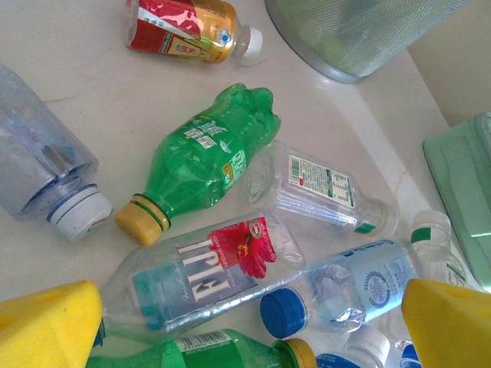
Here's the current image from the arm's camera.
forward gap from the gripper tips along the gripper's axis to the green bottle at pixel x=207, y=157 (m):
0.124
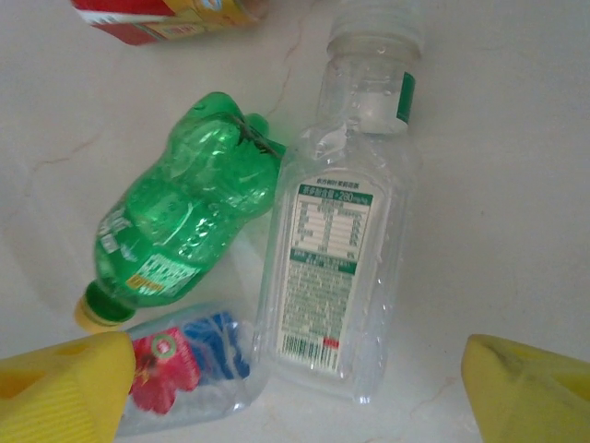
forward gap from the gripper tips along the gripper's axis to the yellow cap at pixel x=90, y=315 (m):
0.092
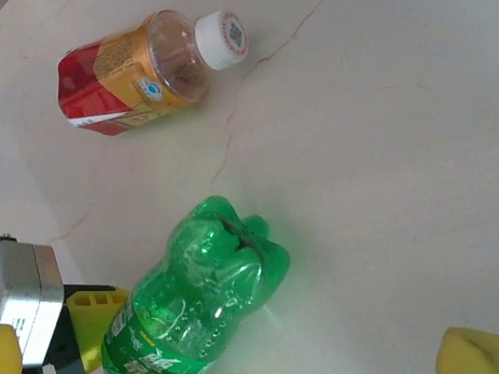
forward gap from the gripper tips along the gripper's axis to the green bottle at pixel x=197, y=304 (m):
0.087
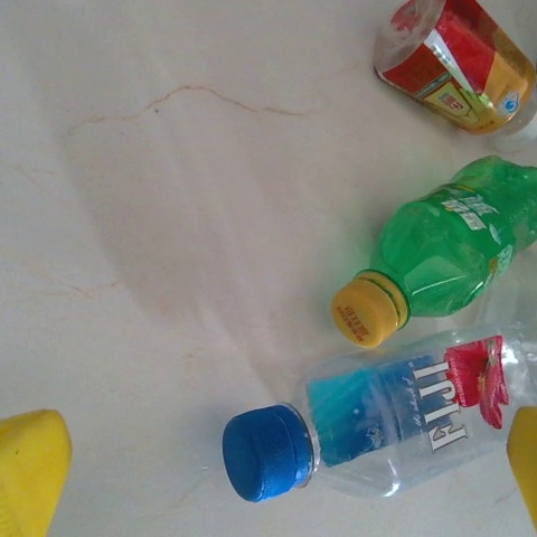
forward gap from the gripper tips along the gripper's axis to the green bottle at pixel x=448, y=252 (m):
0.119
